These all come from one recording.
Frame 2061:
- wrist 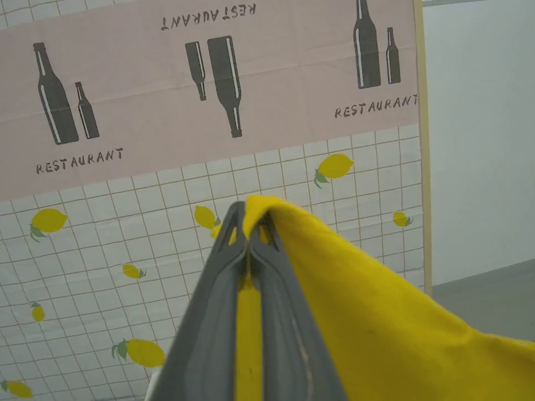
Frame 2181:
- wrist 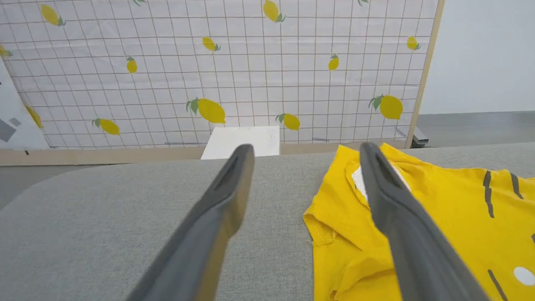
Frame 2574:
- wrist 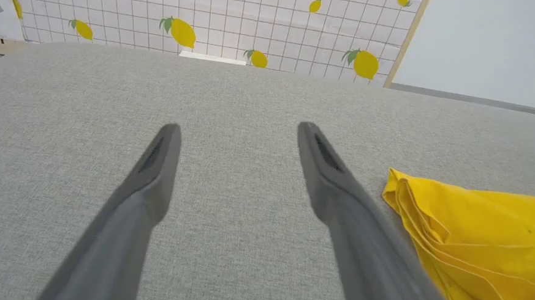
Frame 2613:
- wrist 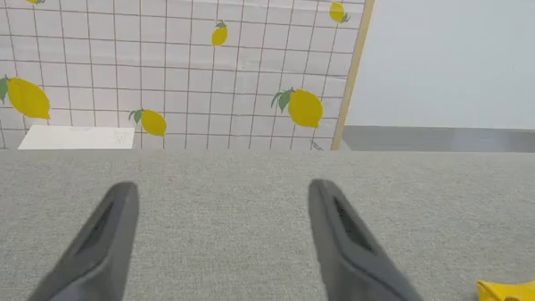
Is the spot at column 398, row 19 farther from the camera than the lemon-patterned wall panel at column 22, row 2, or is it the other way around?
The spot at column 398, row 19 is deeper.
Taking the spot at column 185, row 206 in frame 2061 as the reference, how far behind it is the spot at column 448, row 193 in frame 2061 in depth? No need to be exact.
by 29 cm
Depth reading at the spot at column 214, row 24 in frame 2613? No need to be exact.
Somewhere near 85 cm.
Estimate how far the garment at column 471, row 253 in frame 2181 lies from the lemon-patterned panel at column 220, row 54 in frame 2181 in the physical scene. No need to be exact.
That's roughly 74 cm.
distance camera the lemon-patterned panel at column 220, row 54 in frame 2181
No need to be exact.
The depth is 78 cm.
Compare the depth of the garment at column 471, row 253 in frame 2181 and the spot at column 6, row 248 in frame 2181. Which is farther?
the spot at column 6, row 248 in frame 2181
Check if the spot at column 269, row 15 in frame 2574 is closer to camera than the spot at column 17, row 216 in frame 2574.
No.
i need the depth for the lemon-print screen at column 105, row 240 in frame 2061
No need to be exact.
Around 53 cm.
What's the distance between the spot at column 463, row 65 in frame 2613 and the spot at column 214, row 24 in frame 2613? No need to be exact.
The distance is about 72 cm.
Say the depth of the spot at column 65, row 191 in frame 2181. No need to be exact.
Estimated at 38 cm.
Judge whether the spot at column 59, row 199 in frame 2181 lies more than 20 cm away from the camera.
Yes.
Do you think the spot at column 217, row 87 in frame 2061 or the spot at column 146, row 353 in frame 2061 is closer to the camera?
Should be the spot at column 217, row 87 in frame 2061.
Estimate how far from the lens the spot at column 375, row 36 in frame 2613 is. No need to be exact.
It's about 113 cm away.
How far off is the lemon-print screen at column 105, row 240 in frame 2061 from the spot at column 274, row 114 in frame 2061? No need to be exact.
approx 43 cm
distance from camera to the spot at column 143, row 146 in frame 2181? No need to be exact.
It's roughly 98 cm from the lens.
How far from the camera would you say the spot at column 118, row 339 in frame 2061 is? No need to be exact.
Approximately 59 cm.
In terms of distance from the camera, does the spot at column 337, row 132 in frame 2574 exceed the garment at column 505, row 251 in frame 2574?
Yes.
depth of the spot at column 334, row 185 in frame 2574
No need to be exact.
Its depth is about 8 cm.
